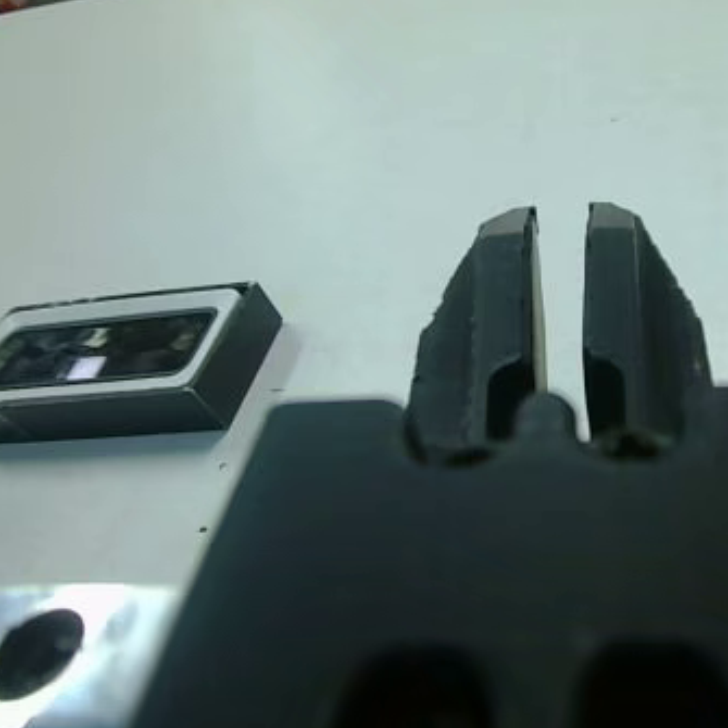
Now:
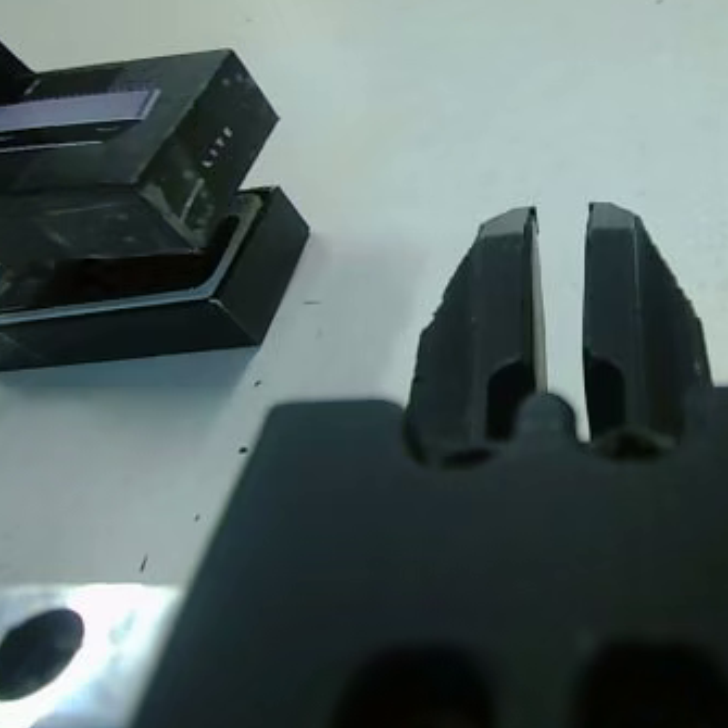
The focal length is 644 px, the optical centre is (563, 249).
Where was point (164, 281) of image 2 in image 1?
[145, 367]
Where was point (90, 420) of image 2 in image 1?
[65, 495]
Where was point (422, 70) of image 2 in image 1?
[400, 172]
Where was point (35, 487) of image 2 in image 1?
[10, 557]
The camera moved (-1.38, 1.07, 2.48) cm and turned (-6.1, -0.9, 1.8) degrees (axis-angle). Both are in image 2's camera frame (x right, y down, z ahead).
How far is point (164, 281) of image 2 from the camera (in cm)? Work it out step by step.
In image 1: (145, 367)
Lens distortion: small
Corrected for the turn = (145, 367) rotated by (6.1, 0.9, -1.8) degrees = (168, 309)
Parallax in y = 309 − 281 = 28 px
Pixels from centre = 309 − 249 = 60 px
Depth = (focal length × move down − pixels from centre × move ahead) ÷ parallax = (644 × 1.07 − 60 × 2.48) ÷ 28 = (689.08 − 148.8) ÷ 28 = 540.28 ÷ 28 = 19.3 cm
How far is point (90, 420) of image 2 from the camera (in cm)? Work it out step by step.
In image 1: (65, 495)
Lens distortion: small
Corrected for the turn = (65, 495) rotated by (6.1, 0.9, -1.8) degrees = (104, 431)
Parallax in x = 104 − 90 = 14 px
Pixels from centre = 104 − 563 = -459 px
Depth = (focal length × move right − pixels from centre × move ahead) ÷ parallax = (644 × (-1.38) − (-459) × 2.48) ÷ 14 = (-888.72 − (-1138.32)) ÷ 14 = 249.6 ÷ 14 = 17.8 cm
